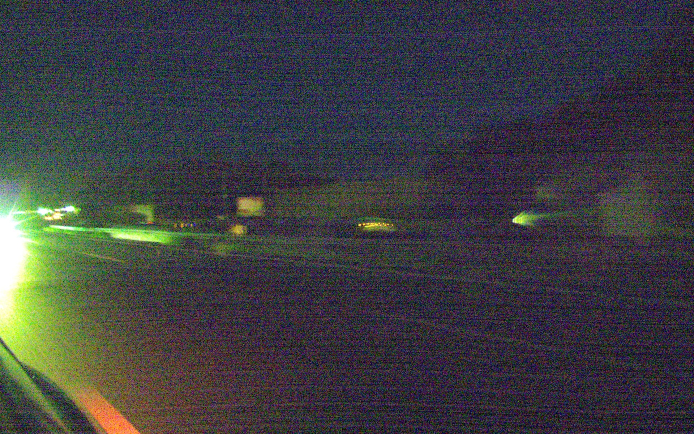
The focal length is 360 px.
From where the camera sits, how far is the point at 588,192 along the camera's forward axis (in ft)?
92.1

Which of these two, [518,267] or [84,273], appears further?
[84,273]

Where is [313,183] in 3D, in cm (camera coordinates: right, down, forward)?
(-492, -539, 6261)

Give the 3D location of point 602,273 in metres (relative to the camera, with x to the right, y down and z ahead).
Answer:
(5.96, 1.29, 8.26)

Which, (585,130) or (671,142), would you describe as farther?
(585,130)

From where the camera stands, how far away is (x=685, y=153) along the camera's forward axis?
2454 cm

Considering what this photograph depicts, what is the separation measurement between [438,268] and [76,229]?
49.4 metres

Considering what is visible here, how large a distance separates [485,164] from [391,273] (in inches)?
1122

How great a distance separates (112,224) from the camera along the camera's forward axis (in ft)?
107

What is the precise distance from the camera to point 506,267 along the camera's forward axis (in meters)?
9.70

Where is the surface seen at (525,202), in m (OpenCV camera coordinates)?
(15.81, -1.12, 31.03)

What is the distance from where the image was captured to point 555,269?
9.12m

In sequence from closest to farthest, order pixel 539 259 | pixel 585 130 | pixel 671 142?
1. pixel 539 259
2. pixel 671 142
3. pixel 585 130

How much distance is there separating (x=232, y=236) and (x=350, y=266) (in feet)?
28.5

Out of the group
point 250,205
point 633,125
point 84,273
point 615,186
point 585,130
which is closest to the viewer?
point 84,273

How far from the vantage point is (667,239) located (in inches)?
316

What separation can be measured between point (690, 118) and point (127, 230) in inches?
1637

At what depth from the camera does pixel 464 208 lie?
36451mm

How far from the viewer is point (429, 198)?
39269 millimetres

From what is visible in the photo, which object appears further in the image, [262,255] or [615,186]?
[615,186]

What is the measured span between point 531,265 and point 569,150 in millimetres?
24985

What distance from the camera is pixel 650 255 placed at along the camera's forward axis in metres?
8.05

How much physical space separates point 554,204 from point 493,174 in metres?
5.57
